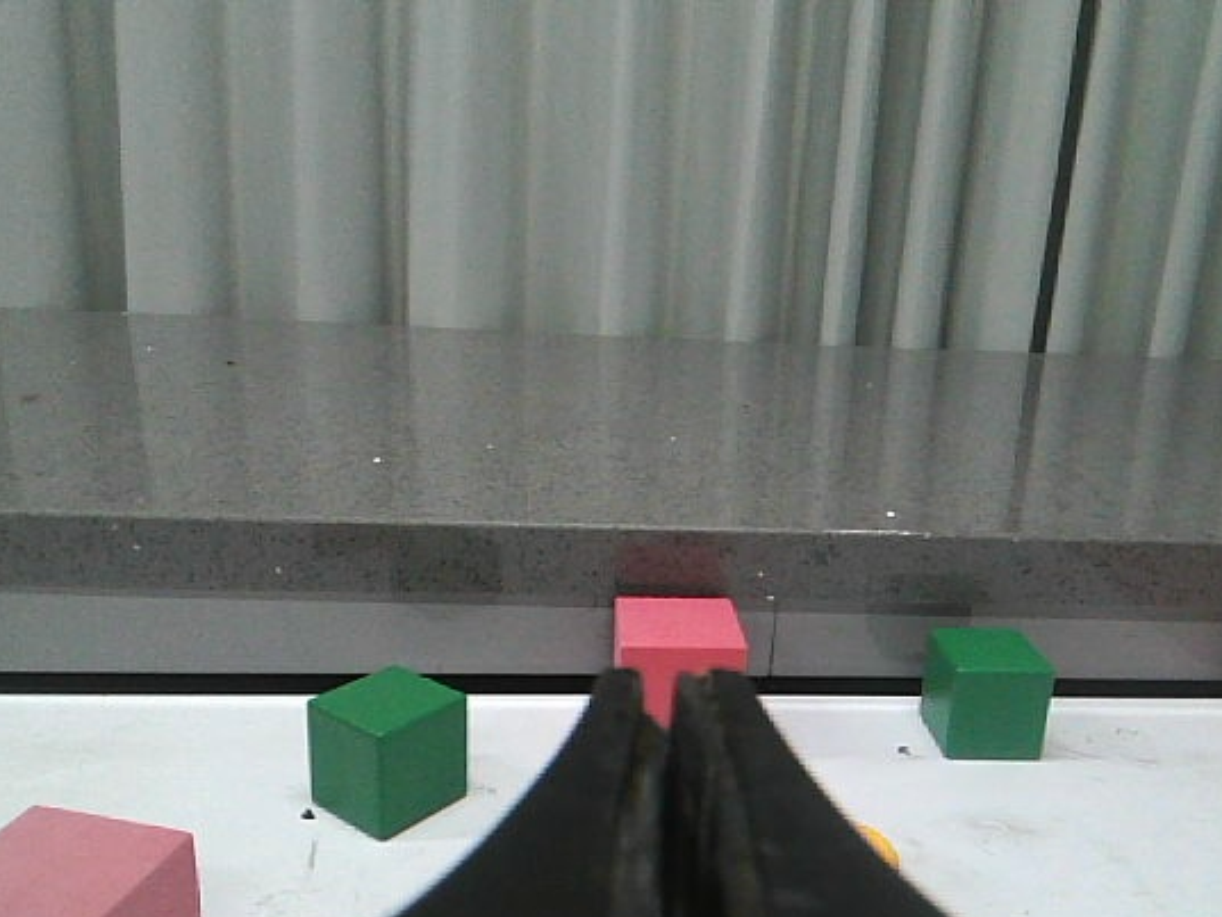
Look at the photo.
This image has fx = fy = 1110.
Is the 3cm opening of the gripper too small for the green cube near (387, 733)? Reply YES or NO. YES
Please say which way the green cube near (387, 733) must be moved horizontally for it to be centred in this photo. right
